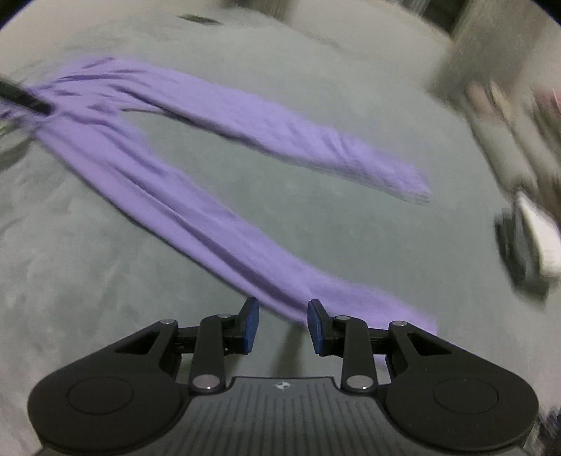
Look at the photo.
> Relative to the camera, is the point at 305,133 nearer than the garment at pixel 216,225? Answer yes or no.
No.
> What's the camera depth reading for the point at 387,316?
19.8 cm.
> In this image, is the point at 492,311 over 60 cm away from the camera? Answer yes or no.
No.
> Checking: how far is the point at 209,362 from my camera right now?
6.4 cm.
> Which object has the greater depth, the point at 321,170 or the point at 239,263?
The point at 321,170.
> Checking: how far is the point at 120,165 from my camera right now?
20.6 cm.
